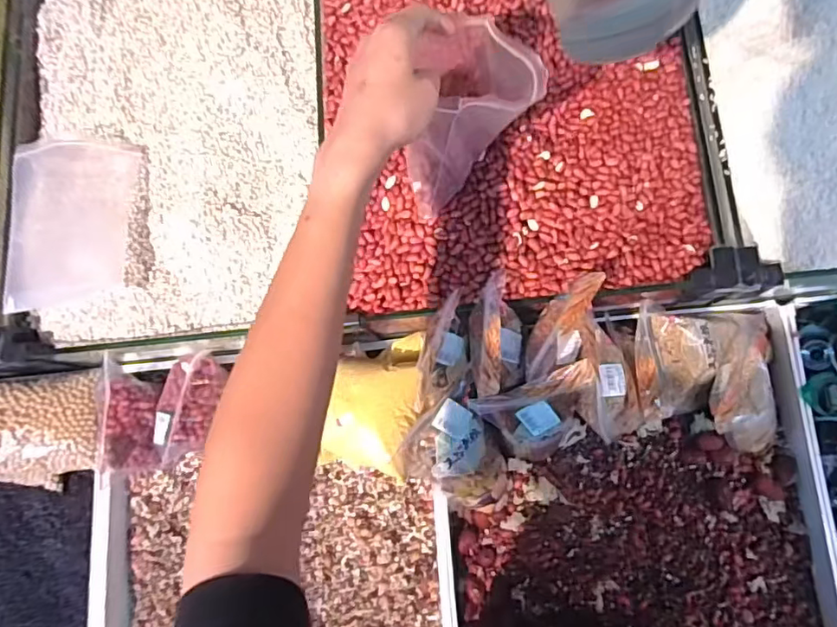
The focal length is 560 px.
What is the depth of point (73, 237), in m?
0.634
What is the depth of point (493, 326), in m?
0.523
